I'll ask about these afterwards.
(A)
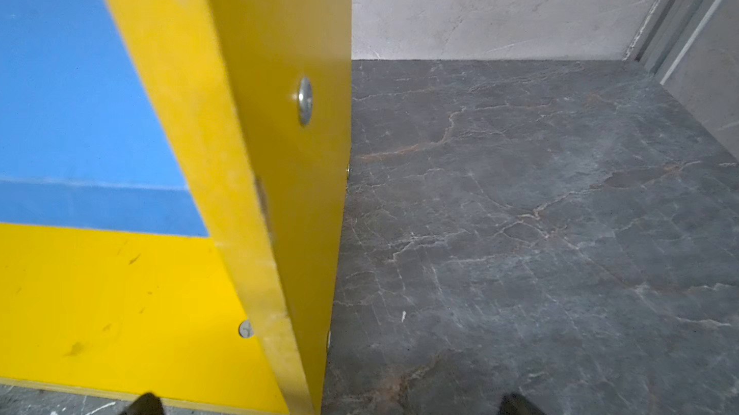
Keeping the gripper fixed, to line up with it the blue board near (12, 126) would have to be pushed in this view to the right.
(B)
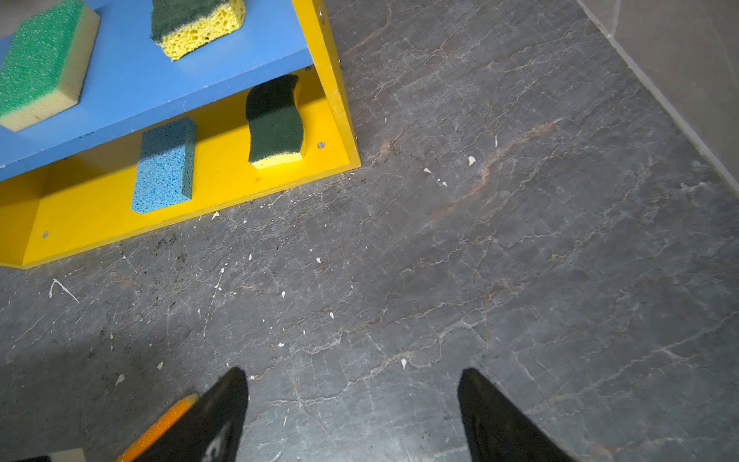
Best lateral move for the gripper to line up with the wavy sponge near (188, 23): left.
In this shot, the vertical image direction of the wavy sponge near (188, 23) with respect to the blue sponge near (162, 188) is up.
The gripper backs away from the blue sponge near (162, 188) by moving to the right.
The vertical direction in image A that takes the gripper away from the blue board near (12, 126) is down.
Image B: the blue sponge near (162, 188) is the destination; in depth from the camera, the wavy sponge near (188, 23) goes farther
